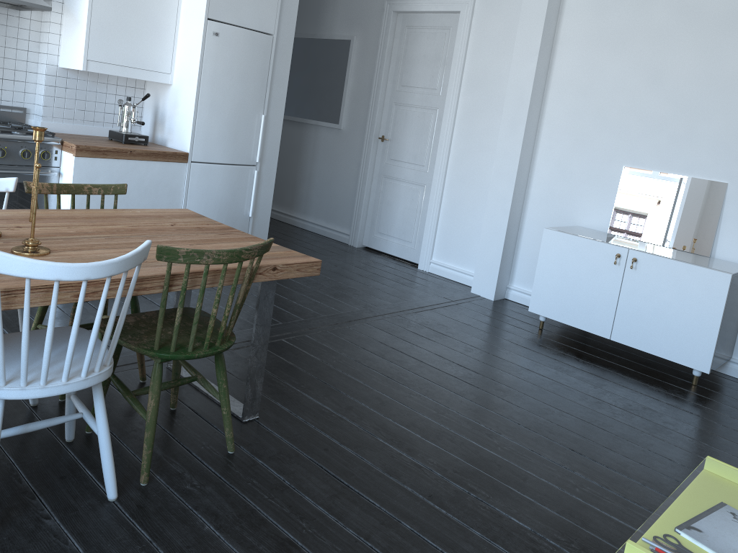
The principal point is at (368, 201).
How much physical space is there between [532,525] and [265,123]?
139 inches

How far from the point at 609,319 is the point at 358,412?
209 cm

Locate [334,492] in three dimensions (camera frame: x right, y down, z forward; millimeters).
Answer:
(-120, 1028, 2233)

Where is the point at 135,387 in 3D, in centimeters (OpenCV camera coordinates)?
(-102, 82, 277)

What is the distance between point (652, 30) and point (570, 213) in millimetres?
1447

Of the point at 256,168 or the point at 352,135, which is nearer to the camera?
the point at 256,168

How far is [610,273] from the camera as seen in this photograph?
4152mm

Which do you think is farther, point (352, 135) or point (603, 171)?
point (352, 135)

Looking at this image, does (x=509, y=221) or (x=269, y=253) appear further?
(x=509, y=221)

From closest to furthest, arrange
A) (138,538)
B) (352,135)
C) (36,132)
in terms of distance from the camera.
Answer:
(138,538)
(36,132)
(352,135)

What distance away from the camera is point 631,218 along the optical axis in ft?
15.0

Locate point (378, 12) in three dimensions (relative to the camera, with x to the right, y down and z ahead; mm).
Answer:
(96, -1863, 6272)

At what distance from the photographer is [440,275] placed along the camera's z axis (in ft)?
18.8

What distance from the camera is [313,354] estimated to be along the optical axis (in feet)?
11.3

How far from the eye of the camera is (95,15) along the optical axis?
4.11m

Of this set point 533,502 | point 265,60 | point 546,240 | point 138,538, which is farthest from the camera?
point 265,60

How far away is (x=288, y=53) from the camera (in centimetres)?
500

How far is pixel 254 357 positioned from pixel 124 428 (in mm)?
546

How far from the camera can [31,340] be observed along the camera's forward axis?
205cm

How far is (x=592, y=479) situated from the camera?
2.58 m

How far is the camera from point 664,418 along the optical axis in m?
3.31

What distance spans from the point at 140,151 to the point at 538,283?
287cm

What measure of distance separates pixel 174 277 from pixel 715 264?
6.24 metres
